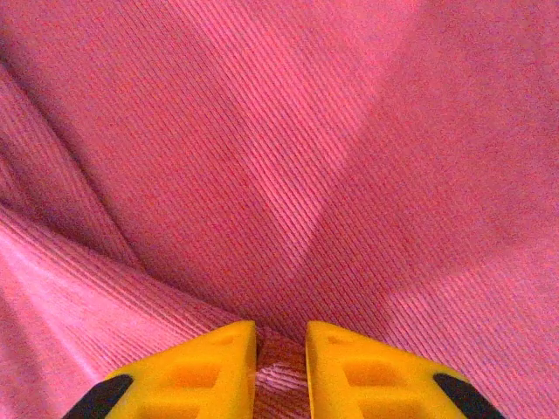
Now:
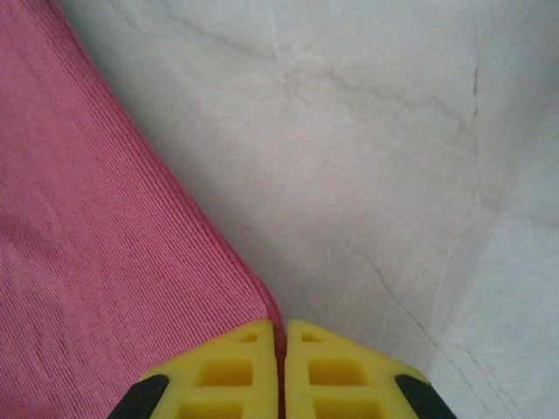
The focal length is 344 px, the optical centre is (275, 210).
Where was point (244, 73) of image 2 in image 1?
out of view
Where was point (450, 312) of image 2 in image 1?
out of view
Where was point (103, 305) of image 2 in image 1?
[406, 166]
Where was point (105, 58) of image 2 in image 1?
out of view
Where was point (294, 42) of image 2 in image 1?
out of view
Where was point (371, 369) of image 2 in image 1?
on the gripper
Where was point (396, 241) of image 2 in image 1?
out of view
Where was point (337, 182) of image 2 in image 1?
out of view
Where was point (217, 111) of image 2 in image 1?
out of view
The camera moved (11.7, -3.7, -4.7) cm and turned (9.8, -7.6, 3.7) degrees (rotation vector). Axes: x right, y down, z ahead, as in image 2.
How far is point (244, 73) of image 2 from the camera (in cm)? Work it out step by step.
Same point in image 1: out of view, so can't triangulate
Estimated depth ≈ 13.8 cm
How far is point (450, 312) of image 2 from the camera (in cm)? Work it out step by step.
Same point in image 1: out of view, so can't triangulate
Estimated depth ≈ 11.7 cm
